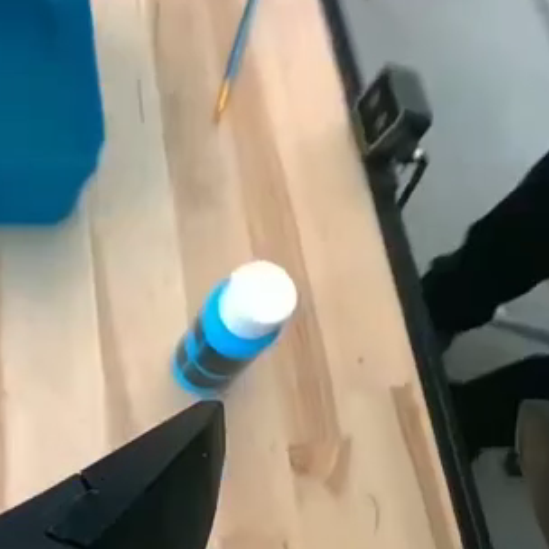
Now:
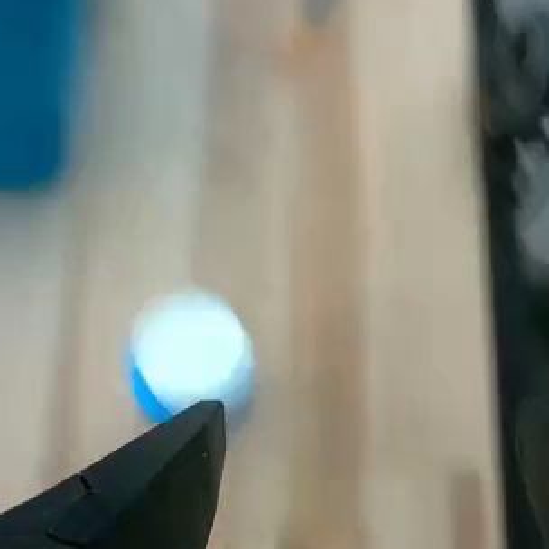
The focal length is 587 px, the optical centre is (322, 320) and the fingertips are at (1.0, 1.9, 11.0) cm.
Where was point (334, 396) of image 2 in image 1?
[303, 352]
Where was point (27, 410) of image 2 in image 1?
[89, 389]
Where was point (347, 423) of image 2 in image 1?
[317, 367]
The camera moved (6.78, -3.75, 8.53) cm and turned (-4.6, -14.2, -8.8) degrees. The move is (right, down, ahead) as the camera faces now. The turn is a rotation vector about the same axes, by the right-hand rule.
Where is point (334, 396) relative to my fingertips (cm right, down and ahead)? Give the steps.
Same point in image 1: (303, 352)
Lens distortion: small
Without the rotation = (303, 352) rotated by (4.6, 14.2, 8.8) degrees = (449, 313)
Shift in x = 449 − 334 = 115 px
Pixels from centre = 449 − 322 = 127 px
Depth = (focal length × move right − pixels from centre × move ahead) / shift = (587 × 6.78 − 127 × 8.53) / 115 = (3979.86 − 1083.31) / 115 = 2896.55 / 115 = 25.2 cm
Right of the camera = (x − centre x) × depth / focal length = (334 − 322) × 25.2 / 587 = 0.5 cm
Down from the camera = (y − centre y) × depth / focal length = (396 − 320) × 25.2 / 587 = 3.3 cm
From the fingertips = (right, down, depth) − fingertips = (0.5, 3.3, 25.2) − (1.0, 1.9, 11.0) = (-0.5, 1.4, 14.2) cm
Is that point where the fingertips would close? no
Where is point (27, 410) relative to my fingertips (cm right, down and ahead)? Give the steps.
Same point in image 1: (89, 389)
Lens distortion: small
Without the rotation = (89, 389) rotated by (4.6, 14.2, 8.8) degrees = (242, 315)
Shift in x = 242 − 27 = 215 px
Pixels from centre = 242 − 322 = -80 px
Depth = (focal length × move right − pixels from centre × move ahead) / shift = (587 × 6.78 − (-80) × 8.53) / 215 = (3979.86 − (-682.4)) / 215 = 4662.26 / 215 = 21.7 cm
Right of the camera = (x − centre x) × depth / focal length = (27 − 322) × 21.7 / 587 = -10.9 cm
Down from the camera = (y − centre y) × depth / focal length = (410 − 320) × 21.7 / 587 = 3.3 cm
From the fingertips = (right, down, depth) − fingertips = (-10.9, 3.3, 21.7) − (1.0, 1.9, 11.0) = (-11.9, 1.4, 10.7) cm
Is that point where the fingertips would close? no
